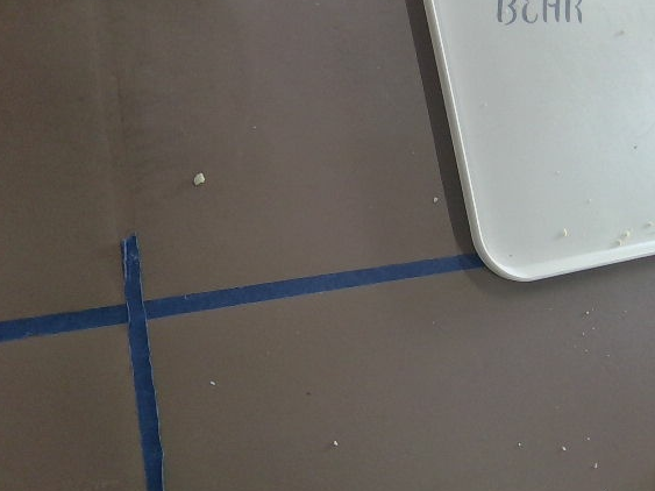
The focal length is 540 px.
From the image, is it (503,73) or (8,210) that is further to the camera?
(503,73)

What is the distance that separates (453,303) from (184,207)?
17.3 centimetres

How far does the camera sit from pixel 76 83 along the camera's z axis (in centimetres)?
29.0

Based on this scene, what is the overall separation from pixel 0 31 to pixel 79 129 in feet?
0.21

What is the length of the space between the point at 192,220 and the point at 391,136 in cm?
13.5

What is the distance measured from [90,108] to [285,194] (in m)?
0.11

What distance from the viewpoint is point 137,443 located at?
0.28 metres

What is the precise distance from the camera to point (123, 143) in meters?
0.29

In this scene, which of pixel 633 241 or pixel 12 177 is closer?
pixel 12 177

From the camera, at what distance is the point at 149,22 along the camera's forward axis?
30.5 centimetres

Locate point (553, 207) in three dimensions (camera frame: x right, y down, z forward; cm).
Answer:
(15.6, -2.6, 37.0)

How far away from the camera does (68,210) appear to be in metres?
0.28

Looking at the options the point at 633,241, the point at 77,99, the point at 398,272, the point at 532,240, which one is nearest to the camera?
the point at 77,99

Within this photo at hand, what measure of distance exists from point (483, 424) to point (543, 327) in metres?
0.08

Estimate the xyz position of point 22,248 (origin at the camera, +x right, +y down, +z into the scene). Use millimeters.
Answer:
(-151, 1, 272)

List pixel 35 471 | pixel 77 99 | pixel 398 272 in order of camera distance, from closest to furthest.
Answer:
pixel 35 471, pixel 77 99, pixel 398 272

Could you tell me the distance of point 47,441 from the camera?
0.26m

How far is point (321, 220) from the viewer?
321 mm

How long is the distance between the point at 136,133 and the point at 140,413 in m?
0.15

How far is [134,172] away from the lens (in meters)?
0.29

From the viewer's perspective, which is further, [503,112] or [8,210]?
[503,112]

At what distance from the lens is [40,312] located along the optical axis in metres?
0.27

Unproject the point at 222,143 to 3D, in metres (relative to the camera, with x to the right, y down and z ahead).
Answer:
(-0.060, -0.058, 0.309)
